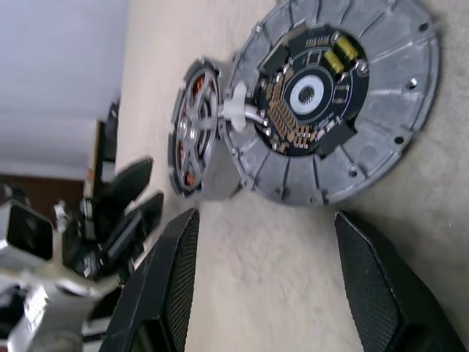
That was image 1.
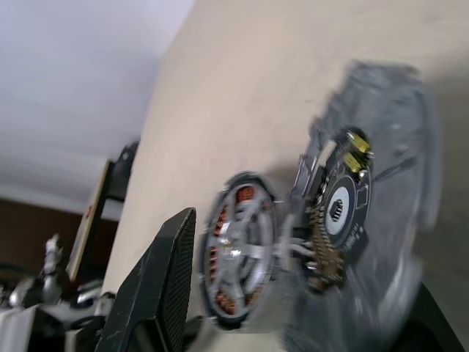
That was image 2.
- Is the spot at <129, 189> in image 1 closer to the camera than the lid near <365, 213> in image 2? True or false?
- False
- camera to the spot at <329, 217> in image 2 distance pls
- 108 mm
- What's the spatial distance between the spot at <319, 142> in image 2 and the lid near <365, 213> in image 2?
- 52 mm
